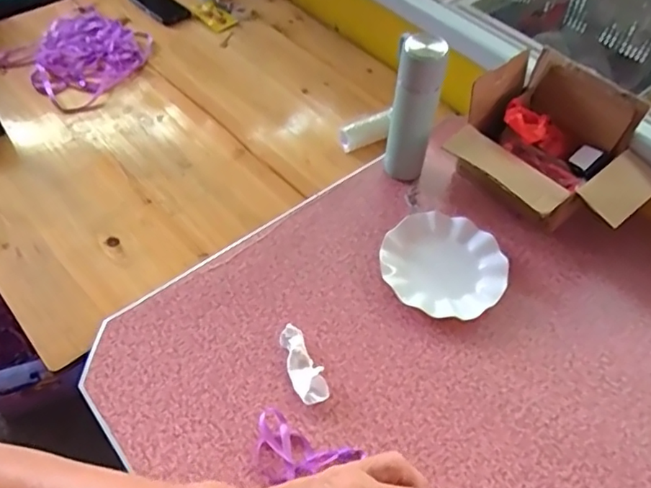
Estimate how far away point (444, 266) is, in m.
0.792
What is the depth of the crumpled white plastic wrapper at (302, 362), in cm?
71.3
